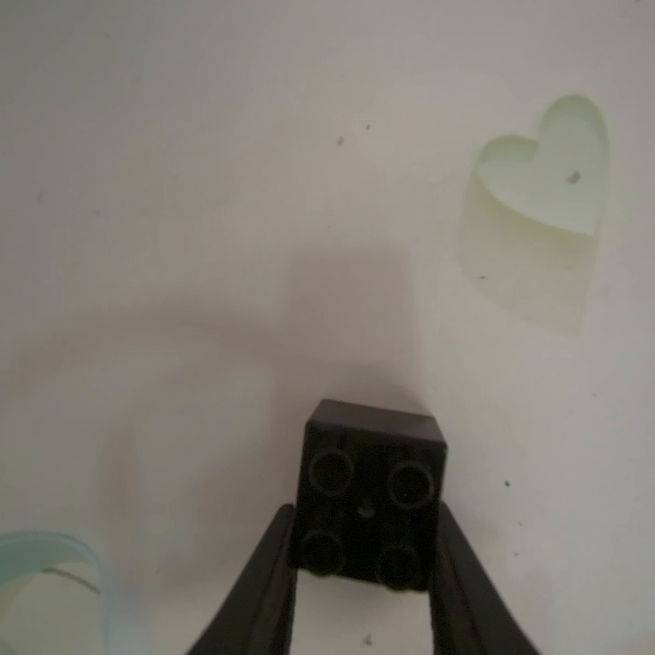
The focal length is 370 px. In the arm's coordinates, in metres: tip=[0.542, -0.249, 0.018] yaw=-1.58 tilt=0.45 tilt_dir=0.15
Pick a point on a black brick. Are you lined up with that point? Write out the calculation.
Black brick: at (371, 454)
Where the gripper would land: (365, 524)
Error right in the image ≈ 0.003 m
Error up in the image ≈ 0.021 m
Image right, in the arm's axes = (cos(yaw), sin(yaw)) = (cos(-1.58), sin(-1.58)) = (-0.009, -1.000)
Image up, in the arm's axes = (-sin(yaw), cos(yaw)) = (1.000, -0.009)
Move = error right · image right + error up · image up = 0.003 · (-0.009, -1.000) + 0.021 · (1.000, -0.009) = (0.021, -0.003) m
Target = tip + move = (0.542, -0.249) + (0.021, -0.003) = (0.563, -0.252) m
Distance to move = √(0.021² + (-0.003)²) = 0.021 m
Lined up (within 0.02 m)? 0.021 ≥ 0.02, so no
